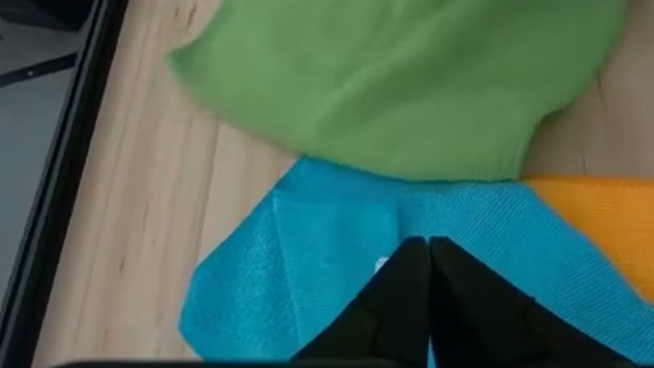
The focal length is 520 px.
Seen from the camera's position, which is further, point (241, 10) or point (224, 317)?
point (241, 10)

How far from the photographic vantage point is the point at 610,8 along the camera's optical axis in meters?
0.27

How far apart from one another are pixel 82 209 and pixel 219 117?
13.1 centimetres

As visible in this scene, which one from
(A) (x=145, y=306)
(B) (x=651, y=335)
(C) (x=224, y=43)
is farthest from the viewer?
(C) (x=224, y=43)

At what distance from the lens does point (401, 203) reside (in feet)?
0.94

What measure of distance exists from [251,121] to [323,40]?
0.08 metres

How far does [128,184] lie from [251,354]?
178 mm

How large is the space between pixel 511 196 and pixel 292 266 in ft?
0.42

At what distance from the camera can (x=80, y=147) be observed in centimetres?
43.9

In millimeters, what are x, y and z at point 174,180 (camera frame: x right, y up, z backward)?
(-107, 2, -384)

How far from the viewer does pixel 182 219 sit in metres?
0.37

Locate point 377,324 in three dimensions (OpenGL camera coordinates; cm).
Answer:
(0.7, -1.8, -6.7)

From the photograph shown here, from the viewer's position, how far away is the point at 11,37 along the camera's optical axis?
2.25 metres

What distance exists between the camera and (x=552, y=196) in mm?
250

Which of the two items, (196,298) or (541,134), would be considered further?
(196,298)

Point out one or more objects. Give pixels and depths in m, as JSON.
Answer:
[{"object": "blue towel", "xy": [351, 260], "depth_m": 0.282}]

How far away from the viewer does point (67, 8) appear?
2069mm

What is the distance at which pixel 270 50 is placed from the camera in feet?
1.25
